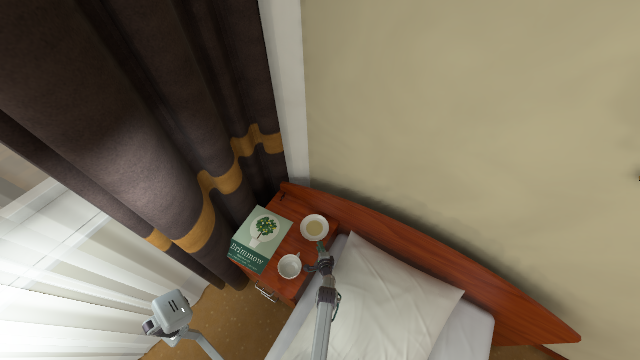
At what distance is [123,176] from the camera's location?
61.8cm

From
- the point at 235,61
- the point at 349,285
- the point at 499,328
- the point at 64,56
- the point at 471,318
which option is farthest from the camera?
the point at 499,328

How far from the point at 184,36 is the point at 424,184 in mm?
967

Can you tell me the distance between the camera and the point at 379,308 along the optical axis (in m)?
1.011

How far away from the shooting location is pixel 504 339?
4.446 feet

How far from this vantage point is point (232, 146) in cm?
121.3

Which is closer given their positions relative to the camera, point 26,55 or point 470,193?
point 26,55

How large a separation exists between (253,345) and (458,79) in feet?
5.530

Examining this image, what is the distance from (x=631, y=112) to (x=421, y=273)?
2.892 ft

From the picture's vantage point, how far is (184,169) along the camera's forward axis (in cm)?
87.3

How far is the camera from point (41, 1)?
1.339 ft

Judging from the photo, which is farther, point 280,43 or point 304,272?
point 304,272

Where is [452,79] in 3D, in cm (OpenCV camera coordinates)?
(35.5, -26.9, 66.7)

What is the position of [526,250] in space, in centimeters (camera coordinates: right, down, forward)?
(80.6, 27.5, 97.2)

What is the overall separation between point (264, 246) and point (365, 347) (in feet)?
2.084

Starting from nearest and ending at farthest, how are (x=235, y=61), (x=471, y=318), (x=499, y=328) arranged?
1. (x=235, y=61)
2. (x=471, y=318)
3. (x=499, y=328)

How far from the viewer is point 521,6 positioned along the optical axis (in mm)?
501

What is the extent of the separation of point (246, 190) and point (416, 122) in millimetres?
884

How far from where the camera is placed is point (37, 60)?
16.27 inches

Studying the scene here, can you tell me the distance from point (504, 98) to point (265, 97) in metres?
0.816

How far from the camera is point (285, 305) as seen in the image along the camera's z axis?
161.1cm

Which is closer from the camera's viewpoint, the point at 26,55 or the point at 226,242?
the point at 26,55

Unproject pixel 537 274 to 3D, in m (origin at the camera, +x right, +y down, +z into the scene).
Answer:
(0.905, 0.393, 1.037)
